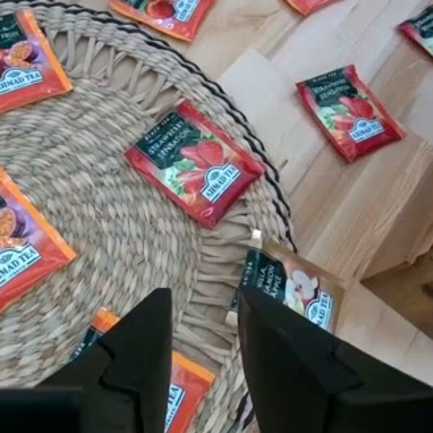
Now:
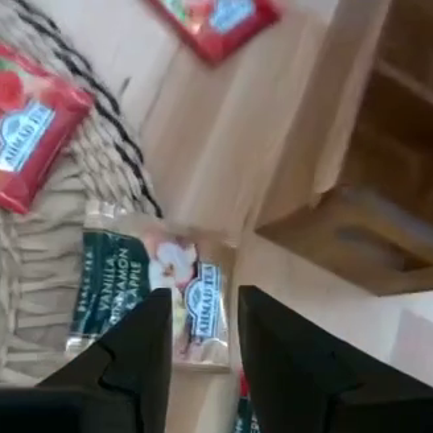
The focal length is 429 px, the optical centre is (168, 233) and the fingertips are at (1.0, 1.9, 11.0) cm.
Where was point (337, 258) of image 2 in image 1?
[422, 312]
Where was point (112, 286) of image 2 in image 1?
[262, 286]
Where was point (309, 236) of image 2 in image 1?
[402, 289]
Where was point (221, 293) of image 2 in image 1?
[330, 315]
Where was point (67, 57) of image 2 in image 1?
[251, 140]
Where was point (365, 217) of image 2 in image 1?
out of view
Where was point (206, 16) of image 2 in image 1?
[347, 129]
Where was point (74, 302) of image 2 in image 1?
[229, 294]
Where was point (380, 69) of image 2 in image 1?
out of view
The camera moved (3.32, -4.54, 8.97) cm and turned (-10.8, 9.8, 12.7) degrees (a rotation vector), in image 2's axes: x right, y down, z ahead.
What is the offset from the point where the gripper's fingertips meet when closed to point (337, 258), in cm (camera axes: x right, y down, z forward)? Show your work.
Match in image 1: (422, 312)
Lens distortion: small
Without the rotation = (422, 312) rotated by (10.8, -9.8, -12.7) degrees = (332, 183)
Disparity in y = 183 - 258 = -75 px
Pixels from centre = 183 - 233 = -50 px
Depth = (focal length · move down - pixels from centre · move ahead) / disparity = (429 · (-4.54) - (-50) · 8.97) / (-75) = (-1947.66 - (-448.5)) / (-75) = -1499.16 / (-75) = 20.0 cm
Right of the camera = (x - centre x) · depth / focal length = (337 - 168) · 20.0 / 429 = 7.9 cm
Down from the camera = (y - centre y) · depth / focal length = (258 - 233) · 20.0 / 429 = 1.2 cm
Offset = (right, down, depth) - fingertips = (7.9, 1.2, 20.0) - (1.0, 1.9, 11.0) = (6.9, -0.7, 9.0) cm
Between the fingers? no
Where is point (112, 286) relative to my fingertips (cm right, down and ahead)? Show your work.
Match in image 1: (262, 286)
Lens distortion: small
Without the rotation = (262, 286) rotated by (10.8, -9.8, -12.7) degrees = (188, 192)
Disparity in y = 192 - 286 = -94 px
Pixels from centre = 192 - 233 = -41 px
Depth = (focal length · move down - pixels from centre · move ahead) / disparity = (429 · (-4.54) - (-41) · 8.97) / (-94) = (-1947.66 - (-367.77)) / (-94) = -1579.89 / (-94) = 16.8 cm
Right of the camera = (x - centre x) · depth / focal length = (112 - 168) · 16.8 / 429 = -2.2 cm
Down from the camera = (y - centre y) · depth / focal length = (286 - 233) · 16.8 / 429 = 2.1 cm
Offset = (right, down, depth) - fingertips = (-2.2, 2.1, 16.8) - (1.0, 1.9, 11.0) = (-3.2, 0.2, 5.8) cm
Between the fingers? no
